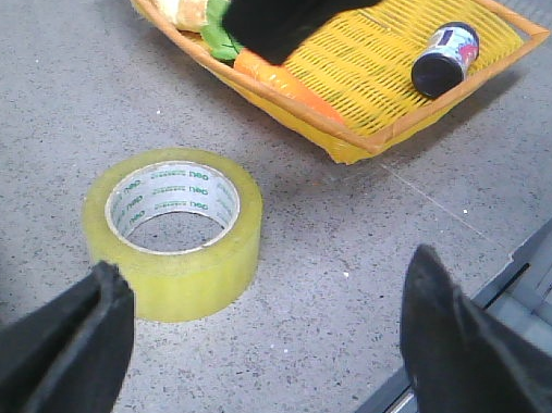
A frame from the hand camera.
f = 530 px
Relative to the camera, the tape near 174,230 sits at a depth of 38.6 centimetres.
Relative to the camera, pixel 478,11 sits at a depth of 54.0 centimetres.
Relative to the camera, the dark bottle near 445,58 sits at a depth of 47.3 centimetres.
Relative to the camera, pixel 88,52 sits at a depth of 53.7 centimetres.
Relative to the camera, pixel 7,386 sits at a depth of 6.9 centimetres.
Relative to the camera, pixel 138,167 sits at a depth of 35.8 centimetres.
